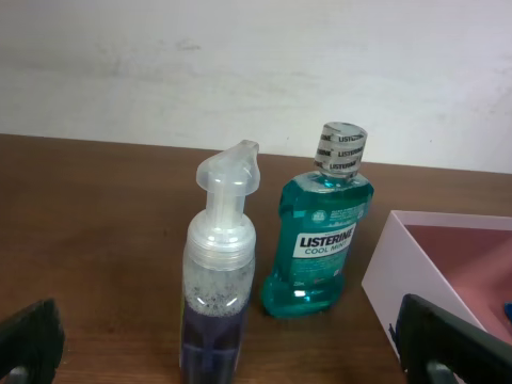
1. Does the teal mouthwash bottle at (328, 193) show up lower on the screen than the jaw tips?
no
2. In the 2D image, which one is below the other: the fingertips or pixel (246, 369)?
pixel (246, 369)
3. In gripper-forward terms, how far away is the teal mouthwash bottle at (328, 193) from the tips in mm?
150
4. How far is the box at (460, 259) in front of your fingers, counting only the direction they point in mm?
206
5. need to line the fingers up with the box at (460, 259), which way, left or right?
right
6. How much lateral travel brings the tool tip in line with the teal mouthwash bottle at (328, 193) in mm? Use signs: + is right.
+68
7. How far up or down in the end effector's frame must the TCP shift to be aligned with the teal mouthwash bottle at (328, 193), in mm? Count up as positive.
-37
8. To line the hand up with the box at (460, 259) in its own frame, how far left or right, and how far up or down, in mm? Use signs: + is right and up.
+225, -137
